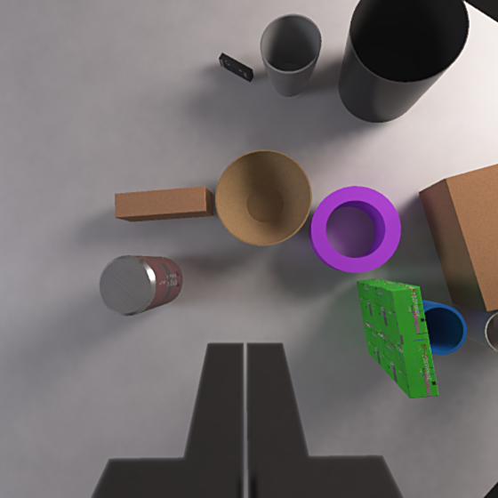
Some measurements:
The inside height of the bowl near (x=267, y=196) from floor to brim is 5 cm.
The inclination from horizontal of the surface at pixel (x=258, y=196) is 0°.
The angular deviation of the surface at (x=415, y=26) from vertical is 3°.
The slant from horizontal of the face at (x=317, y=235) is 0°.
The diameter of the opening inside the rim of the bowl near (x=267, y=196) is 13 cm.
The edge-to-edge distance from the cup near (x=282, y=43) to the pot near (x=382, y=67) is 3 cm.
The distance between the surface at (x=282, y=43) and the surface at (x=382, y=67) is 15 cm.
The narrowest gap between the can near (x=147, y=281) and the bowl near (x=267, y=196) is 10 cm.
